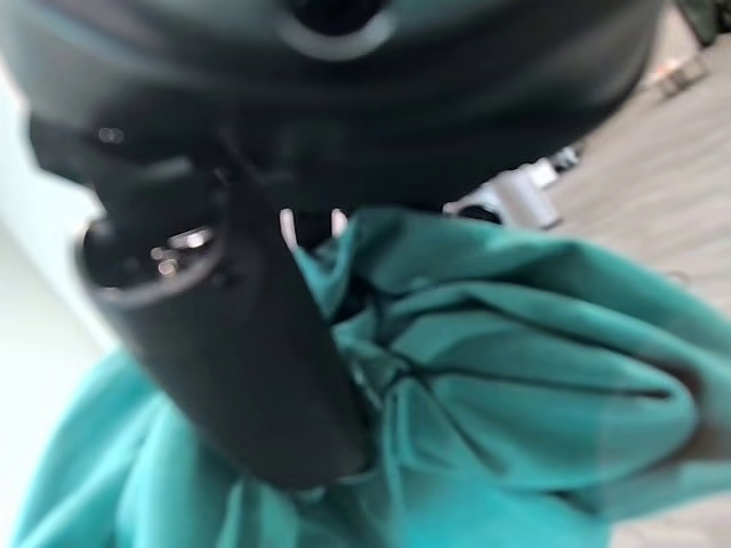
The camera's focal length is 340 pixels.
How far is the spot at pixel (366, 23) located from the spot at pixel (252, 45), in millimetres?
16 millimetres
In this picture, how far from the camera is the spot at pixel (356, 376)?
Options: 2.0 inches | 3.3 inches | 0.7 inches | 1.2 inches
3.3 inches
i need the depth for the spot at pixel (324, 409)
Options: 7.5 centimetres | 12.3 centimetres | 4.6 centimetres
7.5 centimetres
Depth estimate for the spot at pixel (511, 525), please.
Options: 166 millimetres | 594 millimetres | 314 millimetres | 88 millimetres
88 millimetres
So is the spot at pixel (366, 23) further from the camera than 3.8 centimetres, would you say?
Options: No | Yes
Yes
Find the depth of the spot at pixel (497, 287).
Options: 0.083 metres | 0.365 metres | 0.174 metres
0.083 metres
